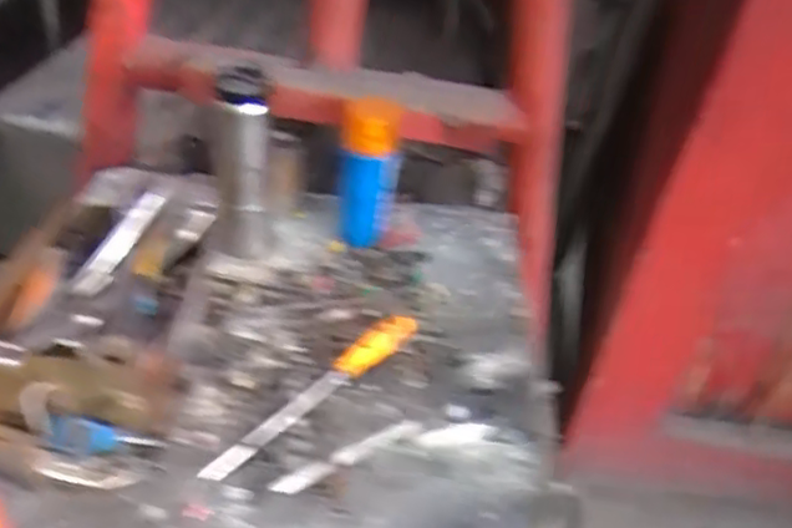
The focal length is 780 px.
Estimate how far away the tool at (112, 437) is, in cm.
74.8
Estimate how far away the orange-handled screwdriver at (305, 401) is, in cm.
83.6
